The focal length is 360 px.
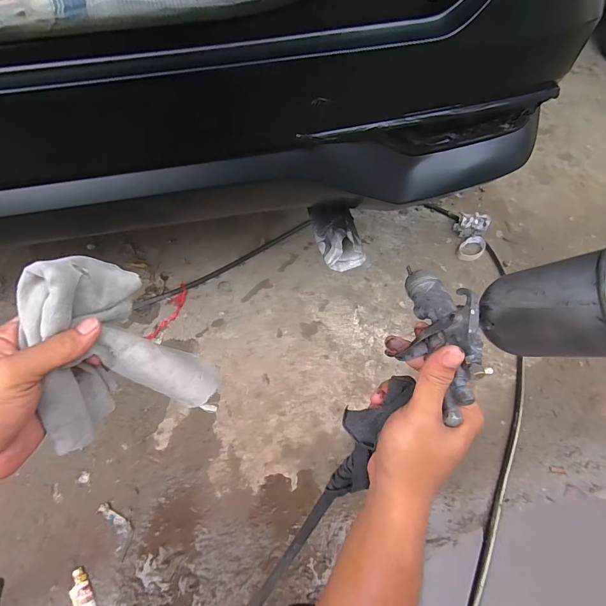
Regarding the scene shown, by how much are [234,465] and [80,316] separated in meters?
0.557

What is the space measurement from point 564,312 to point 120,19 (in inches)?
18.70

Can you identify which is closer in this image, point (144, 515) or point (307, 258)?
point (144, 515)

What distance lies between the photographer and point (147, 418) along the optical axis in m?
0.814

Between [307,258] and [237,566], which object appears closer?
[237,566]

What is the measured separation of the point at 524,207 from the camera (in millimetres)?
1177

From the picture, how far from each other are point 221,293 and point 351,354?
0.404 m

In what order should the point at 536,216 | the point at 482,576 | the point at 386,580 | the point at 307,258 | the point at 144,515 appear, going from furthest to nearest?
1. the point at 536,216
2. the point at 307,258
3. the point at 144,515
4. the point at 482,576
5. the point at 386,580

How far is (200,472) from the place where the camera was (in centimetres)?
74.0

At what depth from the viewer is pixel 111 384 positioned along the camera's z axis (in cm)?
33.9

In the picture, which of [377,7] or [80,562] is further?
[80,562]

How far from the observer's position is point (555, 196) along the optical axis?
1.194 metres

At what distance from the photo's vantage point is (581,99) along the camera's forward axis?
5.725ft

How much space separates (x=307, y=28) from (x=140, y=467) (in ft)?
2.685

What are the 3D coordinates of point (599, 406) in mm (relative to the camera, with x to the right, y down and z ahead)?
(673, 235, 807)

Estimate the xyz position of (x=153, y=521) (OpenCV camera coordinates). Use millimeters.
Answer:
(-291, 424, 691)

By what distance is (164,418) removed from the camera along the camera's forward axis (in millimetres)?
806

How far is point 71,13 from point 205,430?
0.713 m

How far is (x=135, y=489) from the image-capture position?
719 mm

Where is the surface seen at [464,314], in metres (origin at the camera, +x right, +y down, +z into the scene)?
(0.133, 0.010, 0.293)

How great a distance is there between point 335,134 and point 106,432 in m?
0.782

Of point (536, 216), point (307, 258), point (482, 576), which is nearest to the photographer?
point (482, 576)

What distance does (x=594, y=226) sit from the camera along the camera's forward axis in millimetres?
1106
